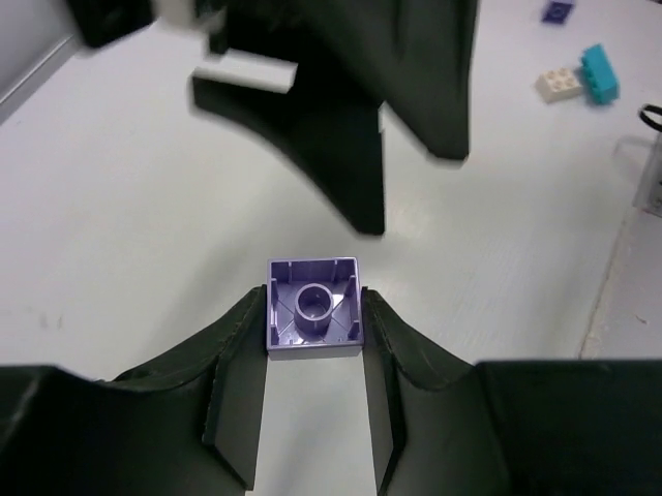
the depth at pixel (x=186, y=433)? 2.5 in
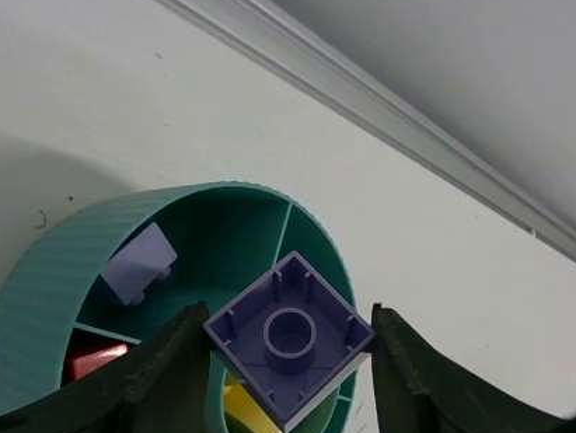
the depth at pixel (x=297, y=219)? 9.6 in
